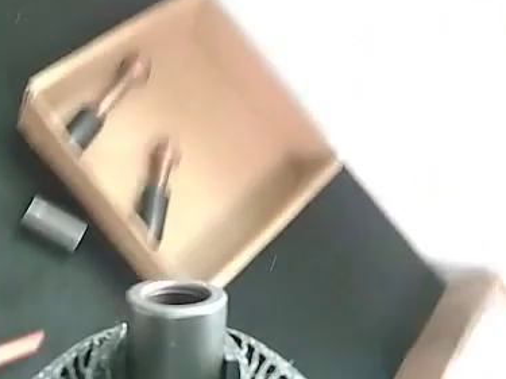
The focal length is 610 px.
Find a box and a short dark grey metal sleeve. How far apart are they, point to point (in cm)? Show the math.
Box: at (257, 162), depth ~ 44.3 cm
Short dark grey metal sleeve: at (178, 318), depth ~ 11.6 cm
Difference across the image ~ 8.6 cm
Depth difference = 44.3 - 11.6 = 32.7 cm
Straight-line distance = sqrt(difference across the image**2 + depth difference**2) = sqrt(8.6**2 + 32.7**2) = 33.8 cm
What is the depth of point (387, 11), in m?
0.382
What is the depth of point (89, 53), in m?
0.360
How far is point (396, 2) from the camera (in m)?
0.374
